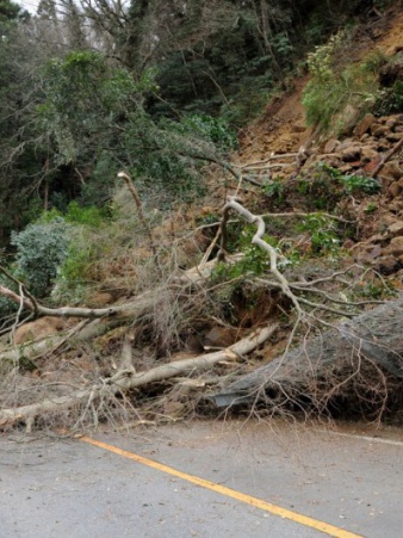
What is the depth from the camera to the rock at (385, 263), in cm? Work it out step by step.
Opposite edges: (374, 265), (399, 265)
Actual size parallel to the image plane: about 34.1 cm
Size in pixels = 399 - 374 = 25 px
Focal length: about 600 px
Depth = focal length * actual size / size in pixels = 600 * 34.1 / 25 = 818.4 cm
